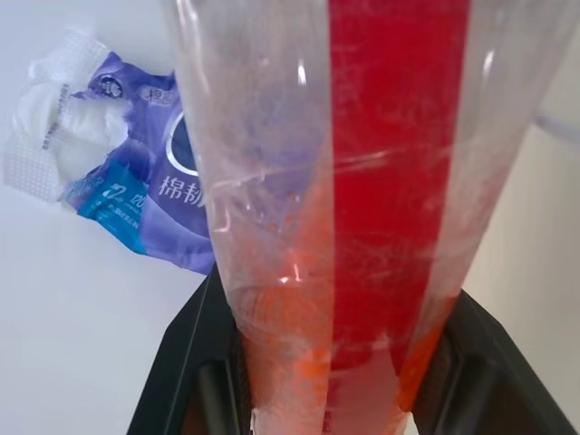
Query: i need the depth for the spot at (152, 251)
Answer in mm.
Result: Roughly 433 mm.
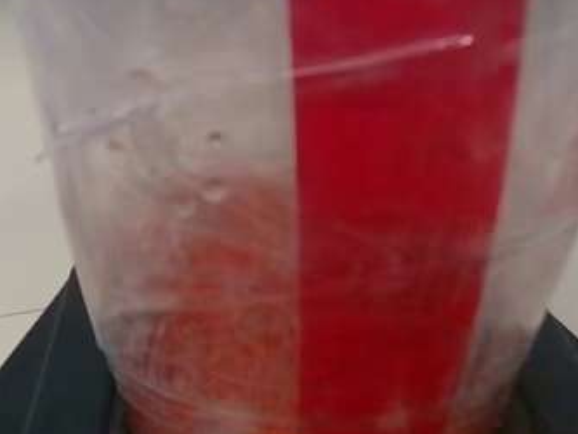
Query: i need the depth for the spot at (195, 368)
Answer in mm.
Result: Roughly 59 mm.
